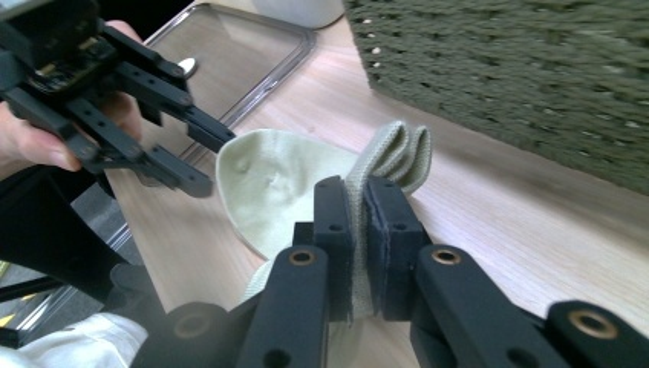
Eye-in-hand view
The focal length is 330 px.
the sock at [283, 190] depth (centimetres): 18.4
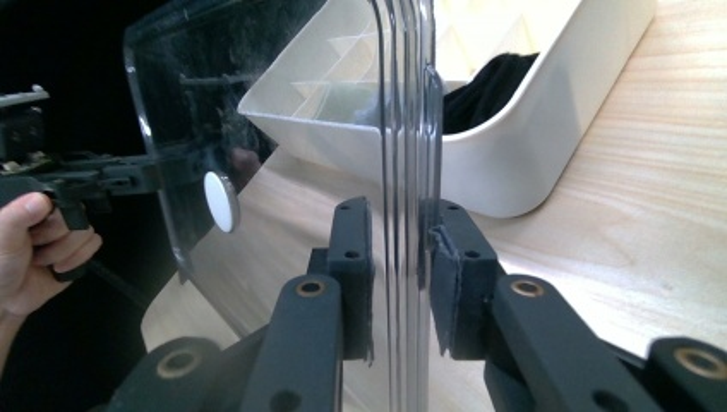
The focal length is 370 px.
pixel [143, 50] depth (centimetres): 28.0
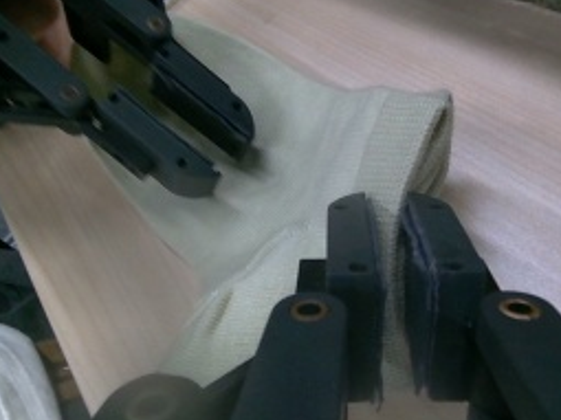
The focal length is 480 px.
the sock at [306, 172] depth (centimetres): 16.1
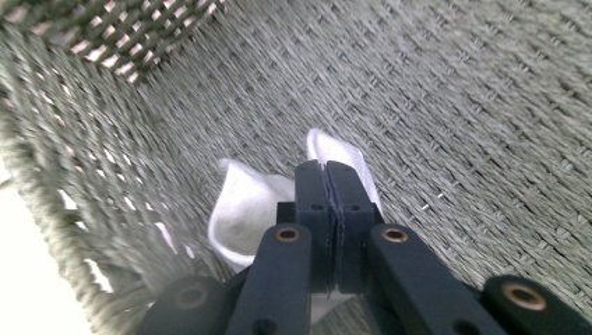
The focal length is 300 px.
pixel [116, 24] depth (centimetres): 16.8
